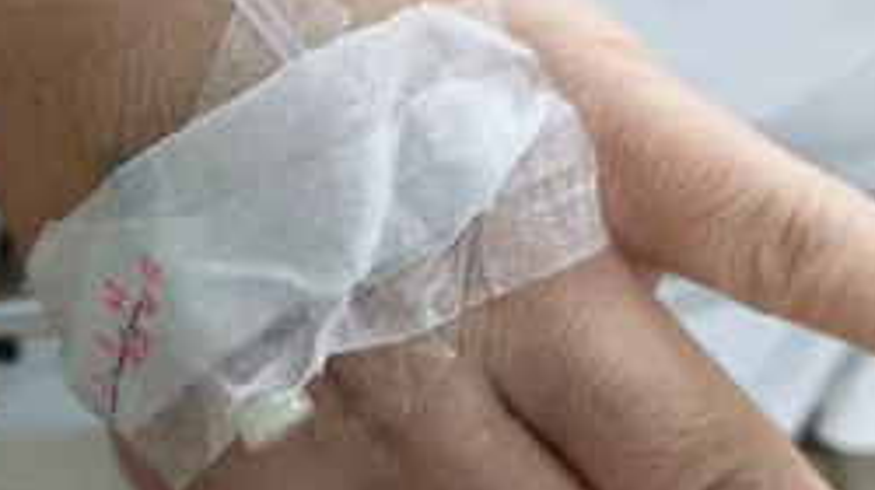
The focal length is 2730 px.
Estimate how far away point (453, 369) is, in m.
0.41
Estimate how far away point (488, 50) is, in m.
0.39
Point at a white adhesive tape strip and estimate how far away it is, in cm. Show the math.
Position in the image: (313, 232)
Endpoints: (68, 365), (558, 99)
Span in the image = √((558 − 68)² + (365 − 99)²) = 558 px
Physical span ≈ 8.0 cm
Depth = focal length × physical span / span in the image = 2730 × 8.0 / 558 = 39.1 cm
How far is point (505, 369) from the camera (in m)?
0.41
